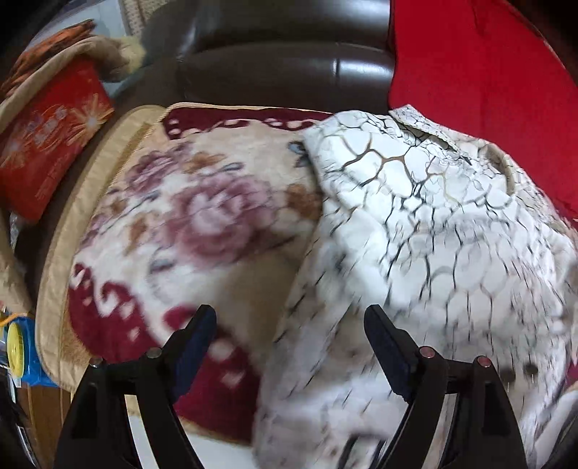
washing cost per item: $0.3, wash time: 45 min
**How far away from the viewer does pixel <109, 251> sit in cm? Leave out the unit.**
18.2

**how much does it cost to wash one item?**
$0.3 per item

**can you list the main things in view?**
floral cushion, white patterned cloth, red fabric, dark leather seat, gripper

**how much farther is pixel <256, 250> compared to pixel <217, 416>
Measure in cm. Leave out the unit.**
5.9

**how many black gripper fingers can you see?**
there are two gripper fingers.

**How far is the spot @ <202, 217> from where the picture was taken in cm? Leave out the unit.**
19.2

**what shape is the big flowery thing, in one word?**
square

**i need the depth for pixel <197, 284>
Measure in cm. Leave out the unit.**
15.9

